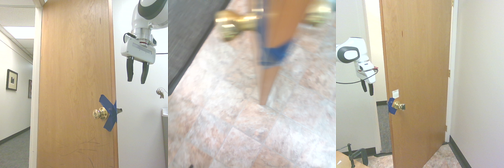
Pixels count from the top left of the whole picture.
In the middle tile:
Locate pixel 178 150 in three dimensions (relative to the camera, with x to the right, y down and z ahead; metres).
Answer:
(-0.412, 0.375, 1.177)

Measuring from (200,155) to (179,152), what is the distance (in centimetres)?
12.0

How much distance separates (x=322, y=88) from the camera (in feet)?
4.086

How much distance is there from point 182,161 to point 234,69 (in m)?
0.592

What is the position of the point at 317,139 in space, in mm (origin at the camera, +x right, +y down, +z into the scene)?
(358, 305, 1191)

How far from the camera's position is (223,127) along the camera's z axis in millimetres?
1195

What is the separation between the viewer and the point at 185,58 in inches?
49.65

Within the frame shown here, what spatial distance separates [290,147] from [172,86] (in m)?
0.758

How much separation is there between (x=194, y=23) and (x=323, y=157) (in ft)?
3.517

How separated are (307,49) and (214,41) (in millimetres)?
559

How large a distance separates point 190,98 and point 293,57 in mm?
653

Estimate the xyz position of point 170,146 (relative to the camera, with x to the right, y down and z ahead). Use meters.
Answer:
(-0.456, 0.350, 1.182)

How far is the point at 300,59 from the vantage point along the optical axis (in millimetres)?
1272

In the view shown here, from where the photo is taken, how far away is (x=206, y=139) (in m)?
1.185

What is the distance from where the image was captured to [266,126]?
1.200 m

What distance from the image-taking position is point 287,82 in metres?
1.246

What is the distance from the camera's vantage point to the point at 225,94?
4.023 feet

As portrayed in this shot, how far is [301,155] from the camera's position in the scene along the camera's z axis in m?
1.174
